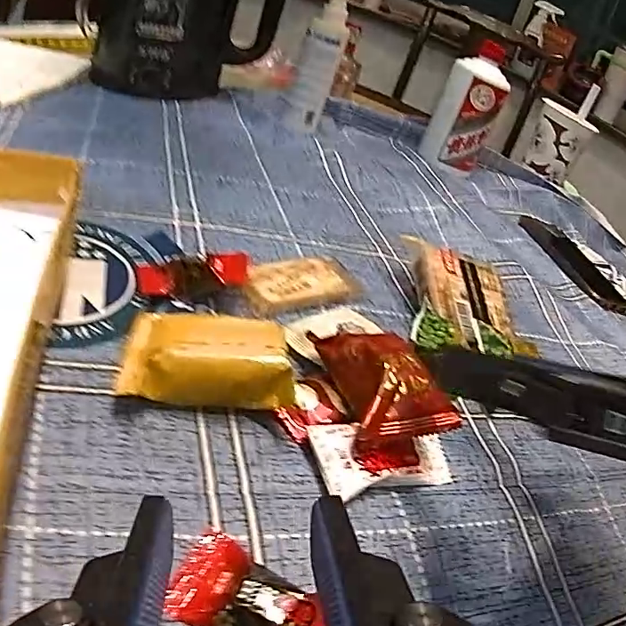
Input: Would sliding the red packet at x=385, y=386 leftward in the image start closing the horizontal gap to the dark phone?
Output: No.
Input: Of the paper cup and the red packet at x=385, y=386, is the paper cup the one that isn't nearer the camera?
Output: Yes.
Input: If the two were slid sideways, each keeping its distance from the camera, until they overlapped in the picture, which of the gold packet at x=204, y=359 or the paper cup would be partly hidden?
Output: The paper cup.
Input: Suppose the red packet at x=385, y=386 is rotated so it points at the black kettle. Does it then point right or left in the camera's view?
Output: Left.
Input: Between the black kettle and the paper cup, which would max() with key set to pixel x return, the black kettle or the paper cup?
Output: The paper cup.
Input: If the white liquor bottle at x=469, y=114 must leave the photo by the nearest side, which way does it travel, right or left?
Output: Right.
